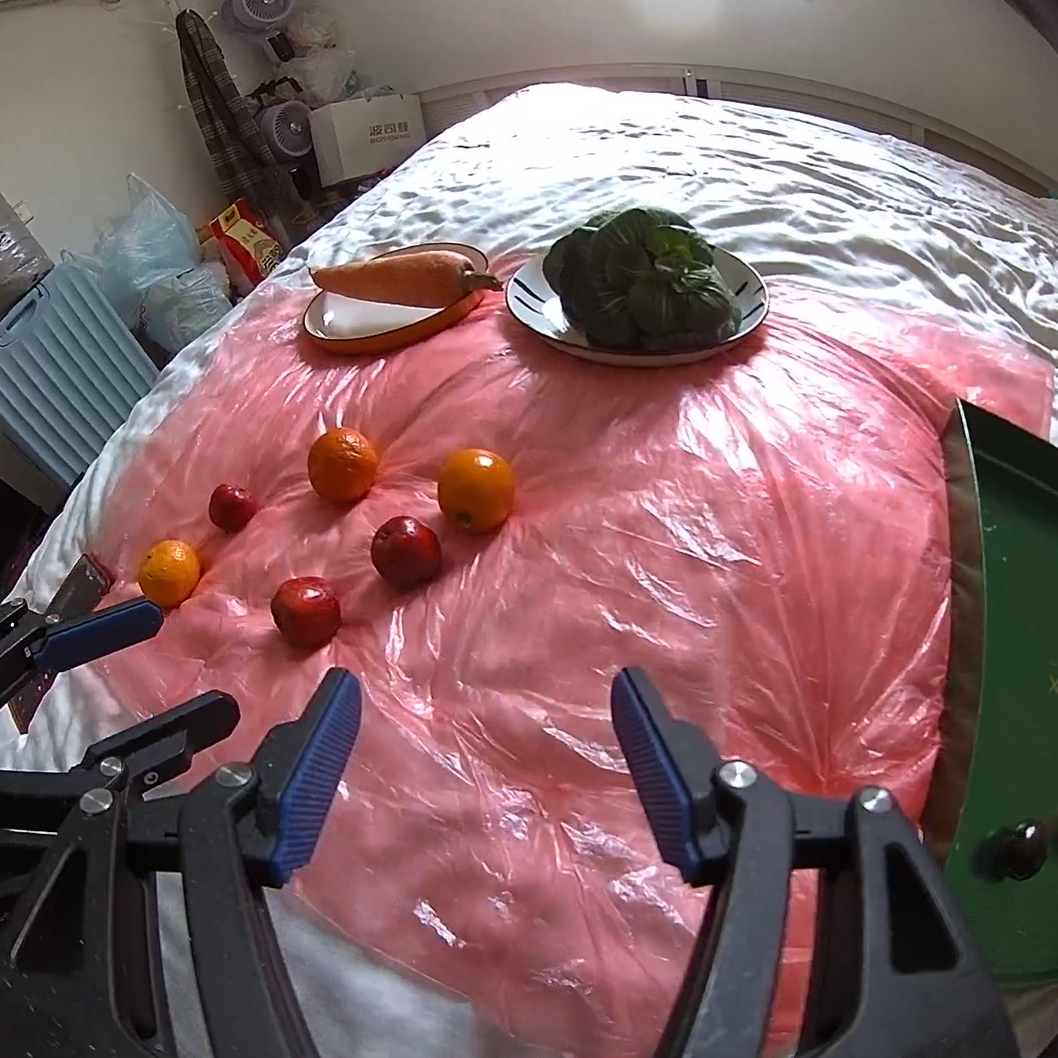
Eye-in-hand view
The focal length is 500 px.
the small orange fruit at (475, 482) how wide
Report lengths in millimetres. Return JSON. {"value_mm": 38}
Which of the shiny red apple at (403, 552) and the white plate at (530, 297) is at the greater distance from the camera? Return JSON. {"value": "white plate"}
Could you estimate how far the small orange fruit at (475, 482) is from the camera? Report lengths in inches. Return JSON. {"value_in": 9.5}
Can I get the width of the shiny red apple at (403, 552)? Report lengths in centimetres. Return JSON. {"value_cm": 3.3}
